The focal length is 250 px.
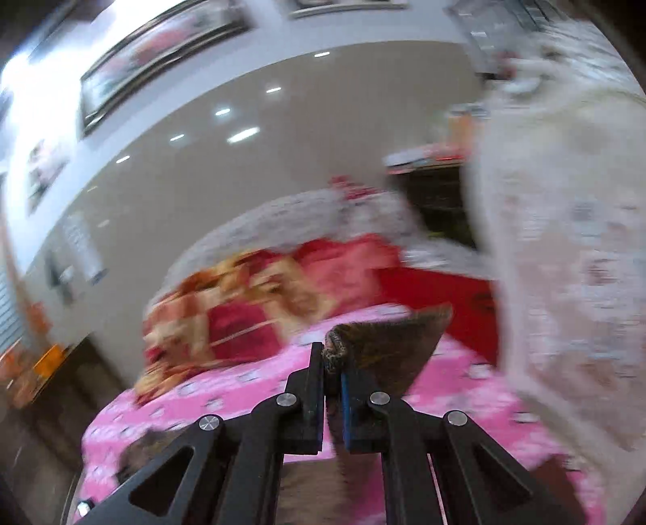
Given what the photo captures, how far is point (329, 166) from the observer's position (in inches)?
44.08

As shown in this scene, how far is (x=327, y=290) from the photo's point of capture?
831mm

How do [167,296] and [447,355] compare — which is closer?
[447,355]

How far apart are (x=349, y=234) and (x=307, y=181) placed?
1.318ft

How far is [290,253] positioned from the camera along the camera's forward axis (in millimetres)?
918

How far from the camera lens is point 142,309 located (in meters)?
1.19

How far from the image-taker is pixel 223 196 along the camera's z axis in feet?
3.56

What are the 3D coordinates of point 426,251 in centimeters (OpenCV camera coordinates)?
(37.3, -11.8, 85.9)

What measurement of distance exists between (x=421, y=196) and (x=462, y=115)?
561mm

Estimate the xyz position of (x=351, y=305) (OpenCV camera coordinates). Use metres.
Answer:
(0.082, 0.069, 0.754)

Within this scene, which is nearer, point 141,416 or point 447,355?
point 447,355

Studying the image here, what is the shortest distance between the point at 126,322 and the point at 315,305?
131.3 cm

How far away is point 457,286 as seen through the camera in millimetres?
543

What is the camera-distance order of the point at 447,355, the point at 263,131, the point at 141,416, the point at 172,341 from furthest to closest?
the point at 263,131 > the point at 172,341 > the point at 141,416 > the point at 447,355

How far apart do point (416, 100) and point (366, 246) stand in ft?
3.33

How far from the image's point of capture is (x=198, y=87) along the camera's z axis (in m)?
0.87

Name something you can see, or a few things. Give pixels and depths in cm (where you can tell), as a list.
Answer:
- pale patterned cloth (565, 263)
- pink bedspread (242, 388): 50.2 cm

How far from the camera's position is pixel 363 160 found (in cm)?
113.5
